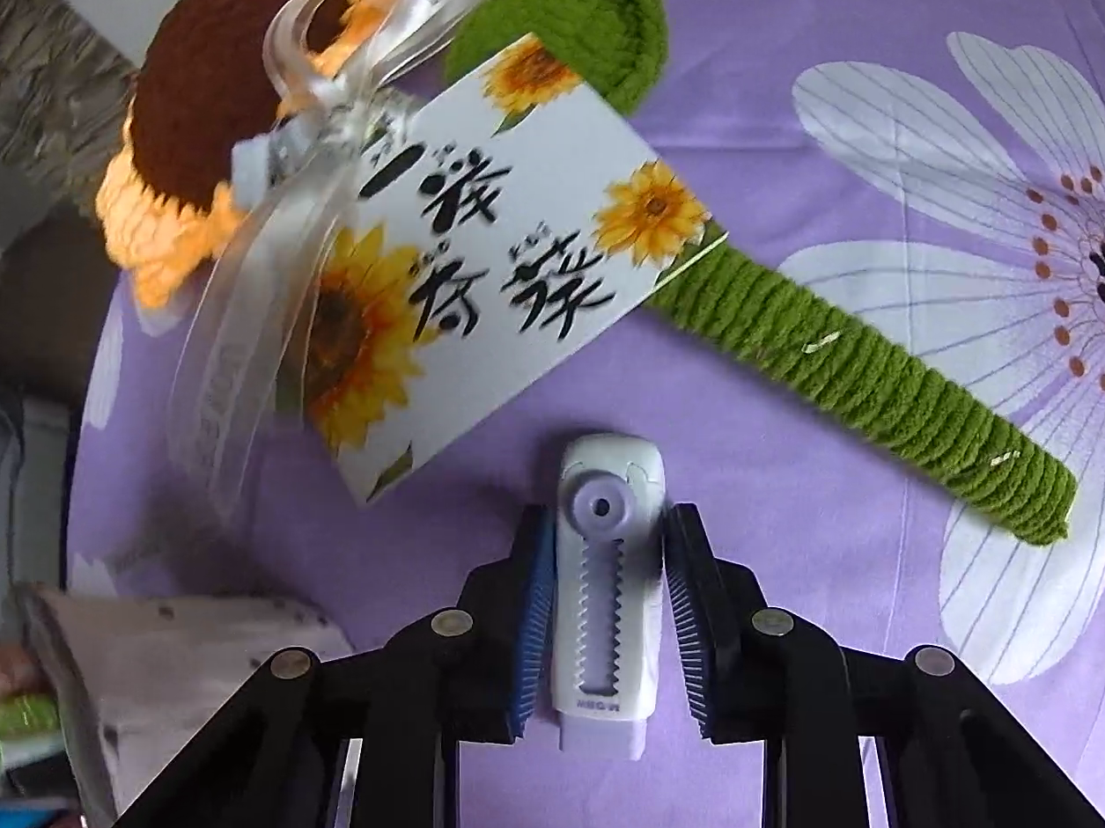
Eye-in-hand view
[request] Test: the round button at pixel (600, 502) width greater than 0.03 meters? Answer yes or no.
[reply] no
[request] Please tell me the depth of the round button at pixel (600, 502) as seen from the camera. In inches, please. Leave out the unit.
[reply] 4.5
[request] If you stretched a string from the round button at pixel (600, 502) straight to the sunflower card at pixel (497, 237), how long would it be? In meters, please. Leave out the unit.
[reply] 0.066
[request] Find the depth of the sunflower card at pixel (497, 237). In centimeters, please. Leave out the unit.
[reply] 12.5
